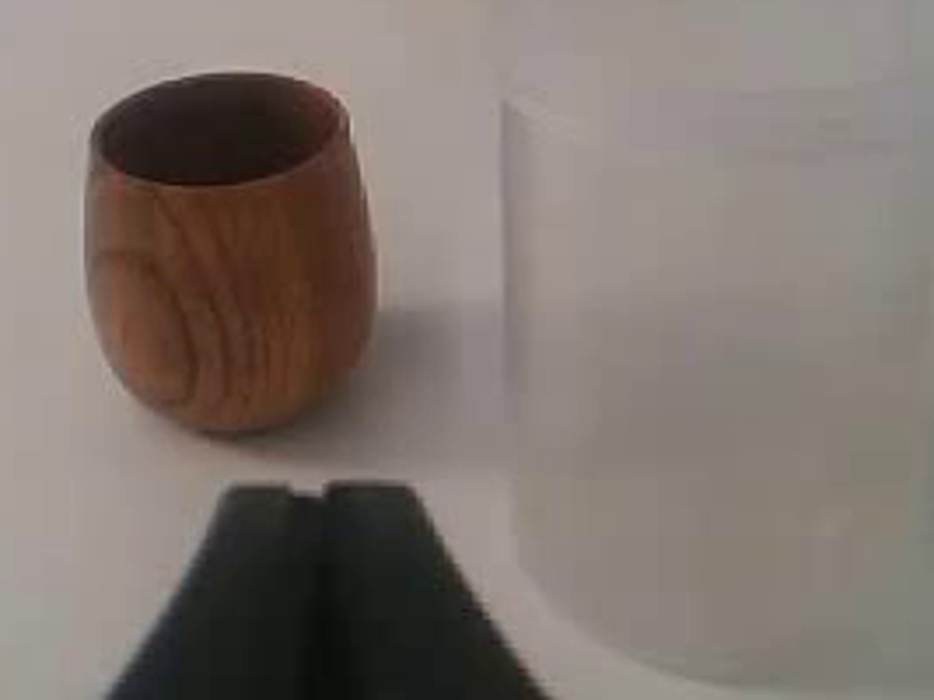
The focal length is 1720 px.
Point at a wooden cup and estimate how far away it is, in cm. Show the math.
Location: (232, 257)
Edge pixels: (230, 75), (230, 435)
Size in the image = 435 - 75 = 360 px
True size ≈ 9.2 cm
Distance from the camera = focal length × true size / size in the image = 1720 × 9.2 / 360 = 44.0 cm
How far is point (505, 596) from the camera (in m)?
0.373
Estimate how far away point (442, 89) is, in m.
0.607
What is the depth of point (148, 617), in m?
0.372
